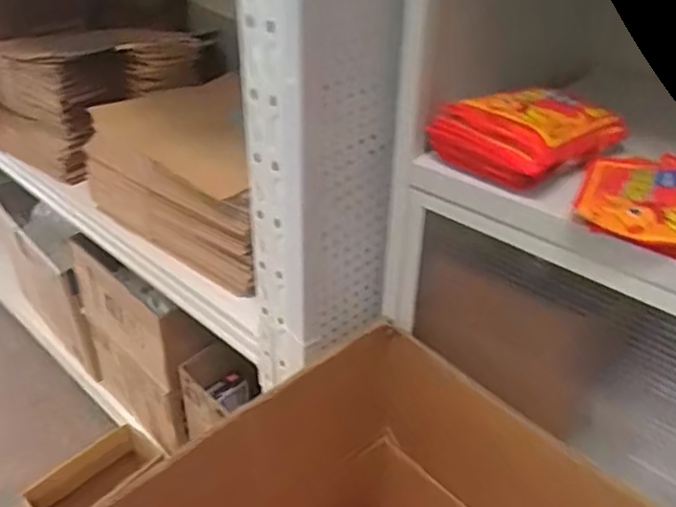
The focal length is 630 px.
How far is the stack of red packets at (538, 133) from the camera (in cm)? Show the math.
Edges: (436, 153), (623, 119)
Physical size ≈ 16.9 cm
Apparent size = √((623 − 436)² + (153 − 119)²) = 190 px
Depth = focal length × physical size ÷ apparent size = 630 × 16.9 ÷ 190 = 56.0 cm
